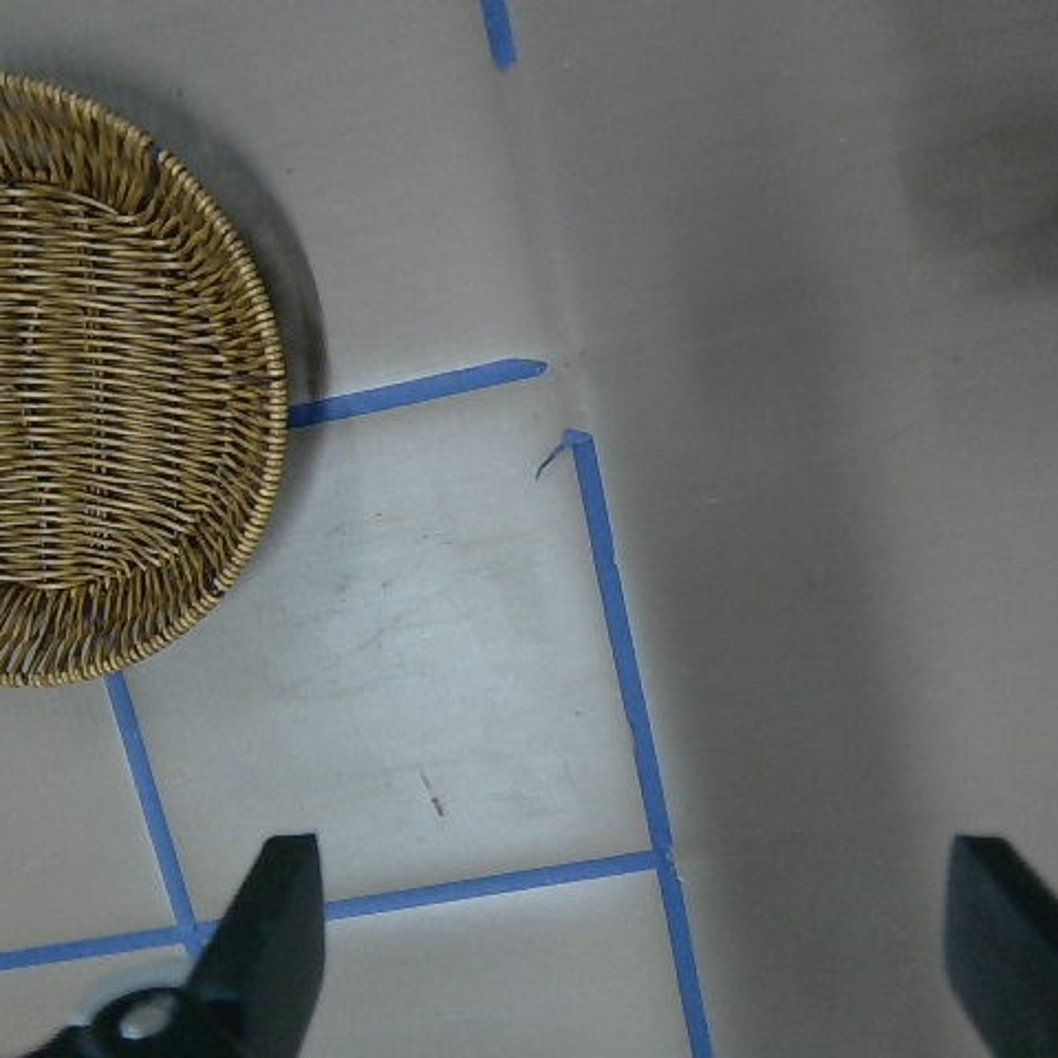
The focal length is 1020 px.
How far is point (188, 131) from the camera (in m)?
0.42
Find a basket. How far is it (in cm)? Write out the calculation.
Location: (9, 236)
Opposite edges: (51, 87), (51, 684)
Span in the image = 684 - 87 = 597 px
Real span ≈ 23.9 cm
Depth = focal length · real span / span in the image = 1020 · 23.9 / 597 = 40.8 cm
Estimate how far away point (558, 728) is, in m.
0.46
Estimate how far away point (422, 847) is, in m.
0.48
